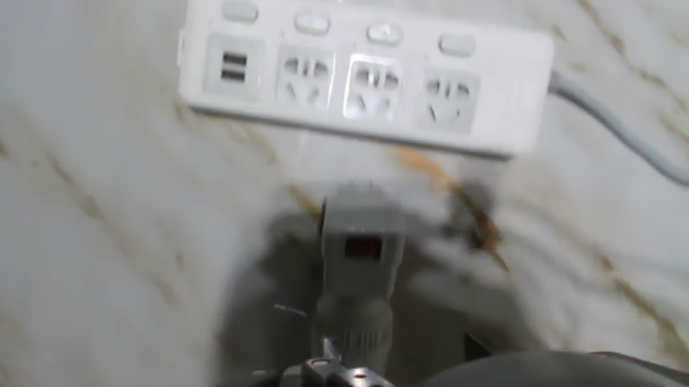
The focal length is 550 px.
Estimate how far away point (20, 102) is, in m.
0.355
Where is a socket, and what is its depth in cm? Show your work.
Position in the image: (306, 64)
Edges: (299, 106), (309, 48)
Span in pixels = sqrt((309 - 299)^2 + (106 - 48)^2) = 59 px
Physical span ≈ 3.3 cm
Depth = focal length * physical span / span in pixels = 550 * 3.3 / 59 = 30.8 cm
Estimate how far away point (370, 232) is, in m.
0.284
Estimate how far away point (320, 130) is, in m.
0.353
